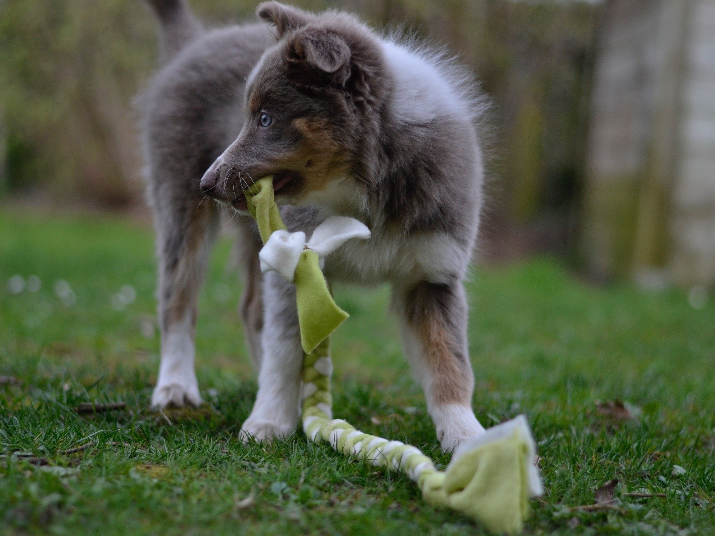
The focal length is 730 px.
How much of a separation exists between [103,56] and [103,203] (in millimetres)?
2987

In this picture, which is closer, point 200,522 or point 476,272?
point 200,522

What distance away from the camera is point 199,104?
3819 mm

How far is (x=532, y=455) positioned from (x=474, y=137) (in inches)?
62.9

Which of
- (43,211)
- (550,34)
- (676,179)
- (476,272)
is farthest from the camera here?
(43,211)

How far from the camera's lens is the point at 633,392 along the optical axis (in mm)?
4144

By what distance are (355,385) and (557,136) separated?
871 centimetres

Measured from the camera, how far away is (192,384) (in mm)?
3622

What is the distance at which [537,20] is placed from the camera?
9858 millimetres

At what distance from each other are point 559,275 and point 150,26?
7107mm

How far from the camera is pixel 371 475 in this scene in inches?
101

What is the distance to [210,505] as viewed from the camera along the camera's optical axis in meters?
2.19

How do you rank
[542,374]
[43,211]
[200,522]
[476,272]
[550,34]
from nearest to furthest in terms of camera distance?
[200,522], [476,272], [542,374], [550,34], [43,211]

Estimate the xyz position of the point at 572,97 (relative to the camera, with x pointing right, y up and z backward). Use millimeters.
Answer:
(3341, 2647, -11279)

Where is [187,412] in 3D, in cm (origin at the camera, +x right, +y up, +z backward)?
(-76, -64, -324)

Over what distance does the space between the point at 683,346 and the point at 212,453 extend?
13.6ft

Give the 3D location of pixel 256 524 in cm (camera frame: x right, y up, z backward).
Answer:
(-29, -75, -212)

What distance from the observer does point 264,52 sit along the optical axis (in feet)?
10.7

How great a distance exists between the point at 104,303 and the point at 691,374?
4.59m

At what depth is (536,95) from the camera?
1087cm

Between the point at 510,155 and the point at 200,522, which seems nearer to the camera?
the point at 200,522

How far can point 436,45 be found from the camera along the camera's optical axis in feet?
12.0

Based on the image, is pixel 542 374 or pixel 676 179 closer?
pixel 542 374
